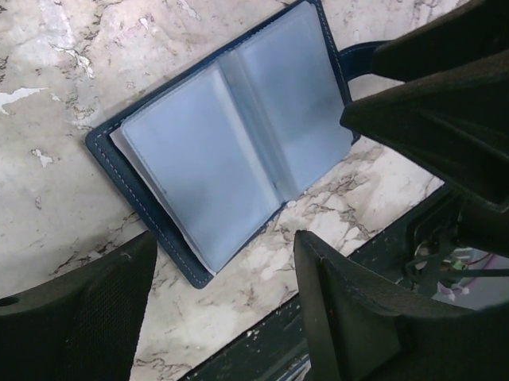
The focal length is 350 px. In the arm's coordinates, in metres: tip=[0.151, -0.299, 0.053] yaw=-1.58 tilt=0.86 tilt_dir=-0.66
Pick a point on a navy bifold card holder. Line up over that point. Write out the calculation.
Navy bifold card holder: at (214, 151)
Where the gripper would land: (189, 219)
Error right in the picture ≈ 0.017 m
Error up in the picture ≈ 0.034 m
Picture right, in the arm's axes = (cos(yaw), sin(yaw)) = (cos(-1.58), sin(-1.58)) = (-0.009, -1.000)
Picture up, in the arm's axes = (-sin(yaw), cos(yaw)) = (1.000, -0.009)
Move = error right · picture right + error up · picture up = 0.017 · (-0.009, -1.000) + 0.034 · (1.000, -0.009) = (0.034, -0.017) m
Target = tip + move = (0.151, -0.299) + (0.034, -0.017) = (0.185, -0.316) m
Length of the move = √(0.034² + (-0.017)²) = 0.038 m
Lined up before the move (within 0.02 m)? 0.038 ≥ 0.02, so no
